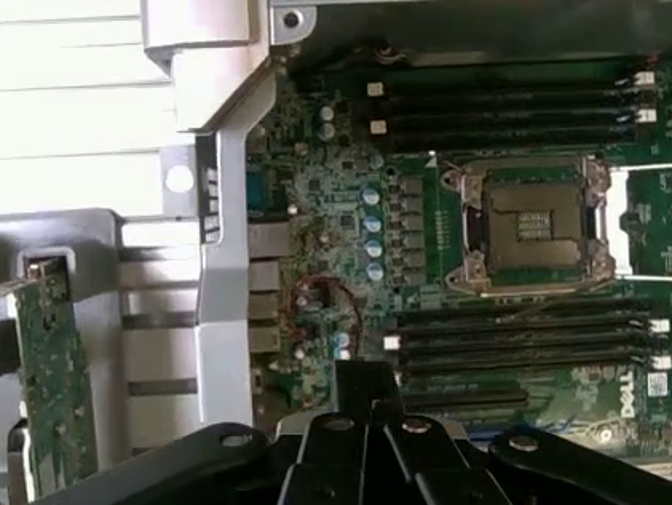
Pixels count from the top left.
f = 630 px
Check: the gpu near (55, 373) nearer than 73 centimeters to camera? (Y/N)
Y

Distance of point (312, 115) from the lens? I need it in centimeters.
It's 34.6 centimeters away.

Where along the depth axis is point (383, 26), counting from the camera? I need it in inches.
10.5 inches from the camera.

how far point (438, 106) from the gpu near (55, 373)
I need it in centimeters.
They're about 24.3 centimeters apart.

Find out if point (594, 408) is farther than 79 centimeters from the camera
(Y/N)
N

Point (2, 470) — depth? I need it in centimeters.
Depth: 36.2 centimeters.

